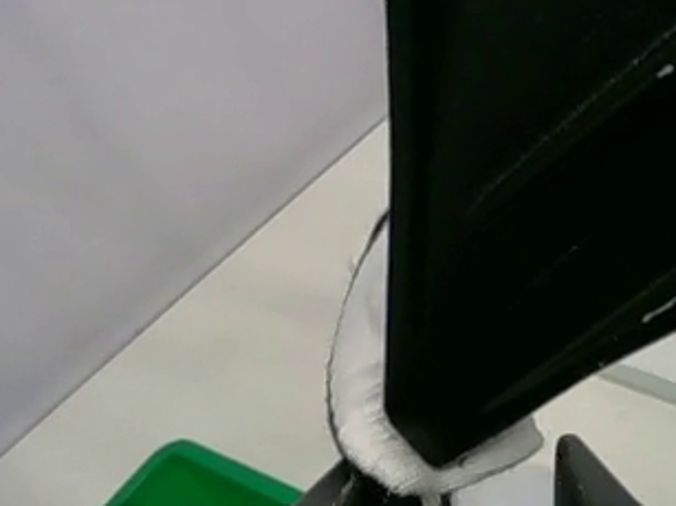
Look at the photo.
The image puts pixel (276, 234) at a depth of 78.6 centimeters.
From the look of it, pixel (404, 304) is 11.0 centimeters from the camera.
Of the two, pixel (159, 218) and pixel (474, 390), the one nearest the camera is pixel (474, 390).
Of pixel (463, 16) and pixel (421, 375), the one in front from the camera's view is pixel (463, 16).
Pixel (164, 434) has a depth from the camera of 62.7 centimeters.
